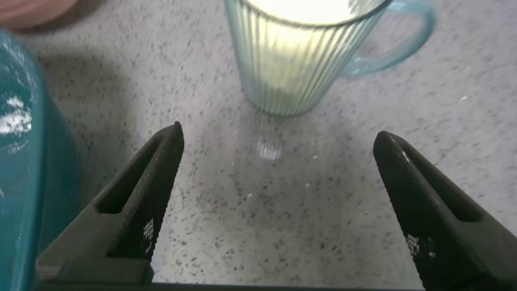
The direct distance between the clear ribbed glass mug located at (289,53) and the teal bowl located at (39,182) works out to 0.123m.
